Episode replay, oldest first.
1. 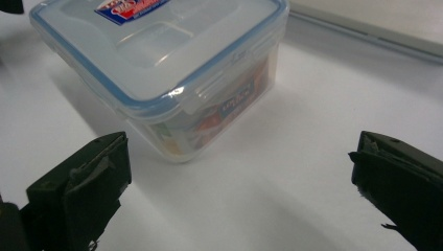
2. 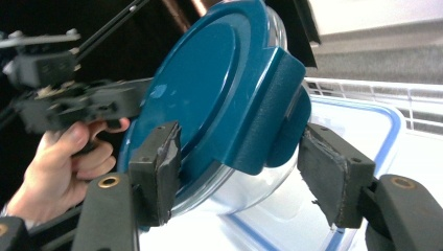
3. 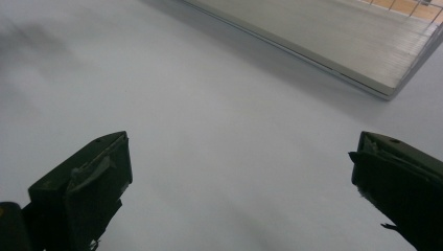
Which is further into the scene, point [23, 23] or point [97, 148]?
point [23, 23]
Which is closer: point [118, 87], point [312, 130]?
point [312, 130]
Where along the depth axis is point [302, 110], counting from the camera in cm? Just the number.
22.1
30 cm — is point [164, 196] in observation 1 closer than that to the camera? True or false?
true
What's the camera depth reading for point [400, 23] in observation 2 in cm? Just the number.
134.9
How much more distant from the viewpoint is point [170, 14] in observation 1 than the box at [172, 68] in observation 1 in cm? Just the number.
3.0
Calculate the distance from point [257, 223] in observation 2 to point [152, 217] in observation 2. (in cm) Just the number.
9.3
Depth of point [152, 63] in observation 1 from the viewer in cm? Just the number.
12.8
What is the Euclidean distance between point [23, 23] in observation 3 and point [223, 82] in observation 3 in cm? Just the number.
31.6
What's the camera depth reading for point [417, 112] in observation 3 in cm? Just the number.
21.4
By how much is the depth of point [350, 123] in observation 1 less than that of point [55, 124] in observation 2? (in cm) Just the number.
2.5
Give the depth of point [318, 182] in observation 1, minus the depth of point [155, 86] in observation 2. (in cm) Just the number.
-6.4
